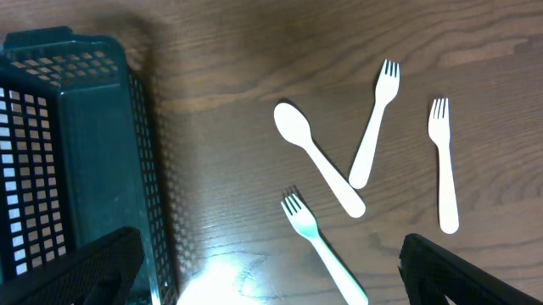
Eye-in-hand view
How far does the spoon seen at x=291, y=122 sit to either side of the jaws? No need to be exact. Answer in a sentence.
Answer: The off-center distance of the spoon seen at x=291, y=122 from the gripper centerline is 1 inch right.
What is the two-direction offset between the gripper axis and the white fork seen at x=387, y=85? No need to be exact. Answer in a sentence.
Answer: The planar move that aligns the end effector with the white fork seen at x=387, y=85 is 5 inches right and 0 inches up.
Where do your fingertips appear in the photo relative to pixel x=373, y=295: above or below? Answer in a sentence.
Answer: In the photo, the fingertips are above pixel x=373, y=295.
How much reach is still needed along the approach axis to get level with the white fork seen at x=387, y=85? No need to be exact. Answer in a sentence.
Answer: Along the tool axis, the white fork seen at x=387, y=85 sits beyond the tool tip by 10 inches.
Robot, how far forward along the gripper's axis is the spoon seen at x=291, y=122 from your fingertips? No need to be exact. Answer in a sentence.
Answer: In the gripper's forward direction, the gap from the tips to the spoon seen at x=291, y=122 measures 9 inches.
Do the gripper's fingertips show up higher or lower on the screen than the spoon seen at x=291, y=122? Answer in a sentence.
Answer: In the 2D image, the gripper's fingertips appear lower than the spoon seen at x=291, y=122.
